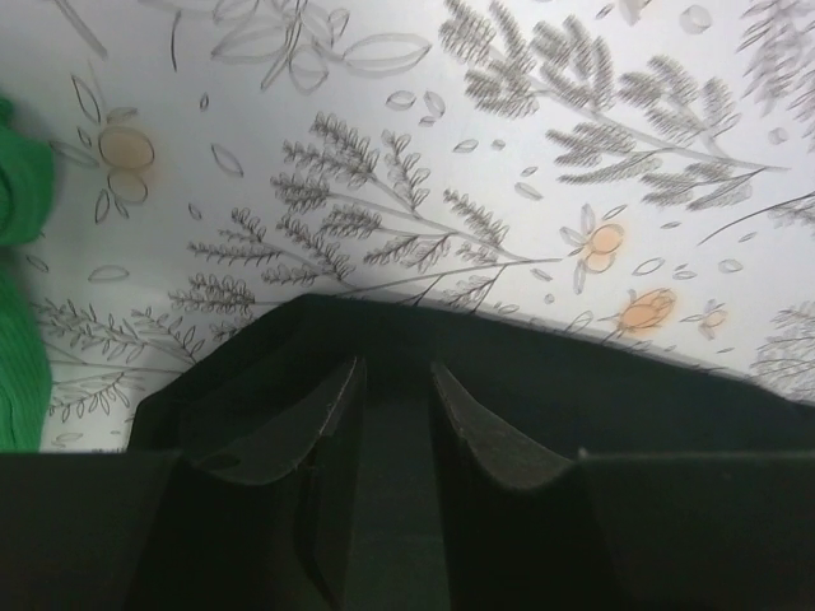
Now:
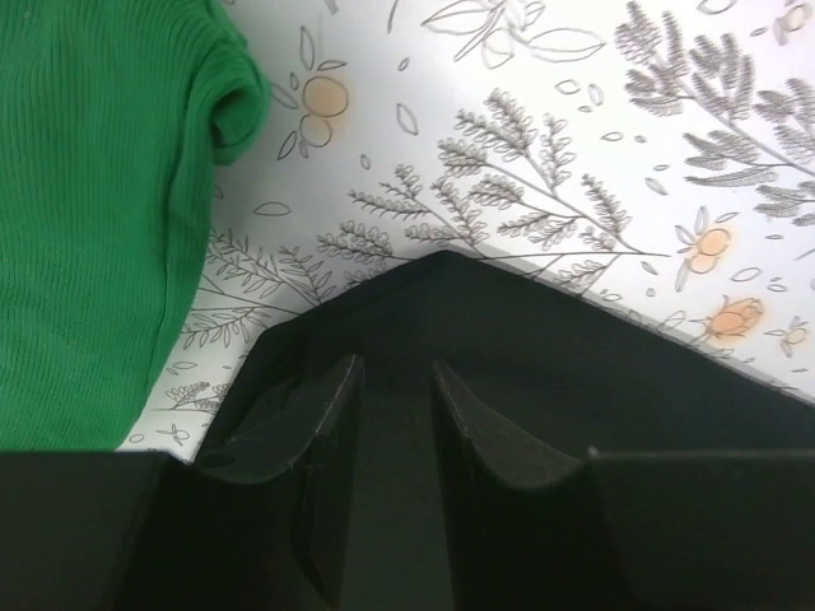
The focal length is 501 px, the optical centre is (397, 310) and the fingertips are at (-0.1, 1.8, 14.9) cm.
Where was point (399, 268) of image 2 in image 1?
[268, 314]
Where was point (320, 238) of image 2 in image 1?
[171, 295]
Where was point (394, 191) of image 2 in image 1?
[236, 237]
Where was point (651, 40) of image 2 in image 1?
[483, 35]
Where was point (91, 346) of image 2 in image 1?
out of view
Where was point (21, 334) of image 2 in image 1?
out of view
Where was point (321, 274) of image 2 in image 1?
[184, 330]
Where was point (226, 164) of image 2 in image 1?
[31, 236]
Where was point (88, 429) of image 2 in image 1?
out of view
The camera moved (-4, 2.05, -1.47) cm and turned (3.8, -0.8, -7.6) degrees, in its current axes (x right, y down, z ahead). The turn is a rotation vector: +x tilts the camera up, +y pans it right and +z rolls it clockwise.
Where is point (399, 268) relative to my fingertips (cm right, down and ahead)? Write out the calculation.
In image 1: (268, 314)
Lens distortion: small
Corrected for the turn = (268, 314) rotated by (-3.8, 0.8, 7.6) degrees = (274, 330)
Shift in x = 274 - 399 = -125 px
Pixels from centre = 274 - 397 = -123 px
Depth = (focal length * move right - pixels from centre * move ahead) / shift = (501 * (-4) - (-123) * (-1.47)) / (-125) = (-2004 - 180.81) / (-125) = -2184.81 / (-125) = 17.5 cm
Right of the camera = (x - centre x) * depth / focal length = (399 - 397) * 17.5 / 501 = 0.1 cm
Down from the camera = (y - centre y) * depth / focal length = (268 - 310) * 17.5 / 501 = -1.5 cm
Offset = (right, down, depth) - fingertips = (0.1, -1.5, 17.5) - (-0.1, 1.8, 14.9) = (0.2, -3.3, 2.6) cm
Is that point where the fingertips would close? no
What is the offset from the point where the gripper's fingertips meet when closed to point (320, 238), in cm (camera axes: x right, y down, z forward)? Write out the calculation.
In image 1: (171, 295)
Lens distortion: small
Corrected for the turn = (171, 295) rotated by (-3.8, 0.8, 7.6) degrees = (181, 299)
Shift in x = 181 - 320 = -139 px
Pixels from centre = 181 - 397 = -216 px
Depth = (focal length * move right - pixels from centre * move ahead) / shift = (501 * (-4) - (-216) * (-1.47)) / (-139) = (-2004 - 317.52) / (-139) = -2321.52 / (-139) = 16.7 cm
Right of the camera = (x - centre x) * depth / focal length = (320 - 397) * 16.7 / 501 = -2.6 cm
Down from the camera = (y - centre y) * depth / focal length = (238 - 310) * 16.7 / 501 = -2.4 cm
Offset = (right, down, depth) - fingertips = (-2.6, -2.4, 16.7) - (-0.1, 1.8, 14.9) = (-2.5, -4.2, 1.8) cm
Is that point where the fingertips would close? no
